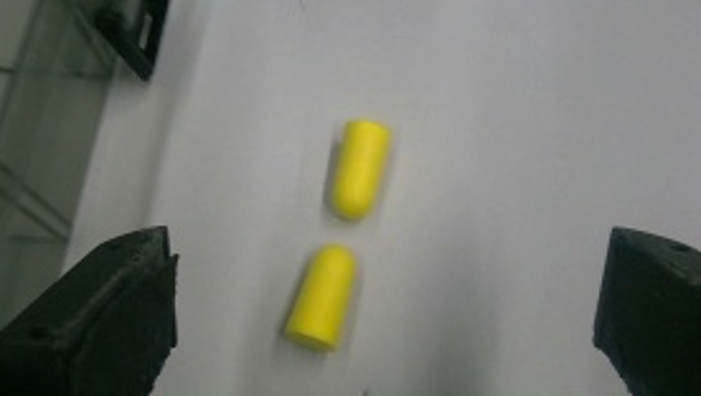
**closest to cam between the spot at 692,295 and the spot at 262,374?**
It looks like the spot at 692,295 is nearer.

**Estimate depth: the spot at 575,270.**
14.3 cm.

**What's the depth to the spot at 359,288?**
It's 13.8 cm away.

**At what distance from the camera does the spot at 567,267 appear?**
Maybe 14.4 cm.

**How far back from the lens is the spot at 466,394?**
Roughly 13.0 cm from the viewpoint.

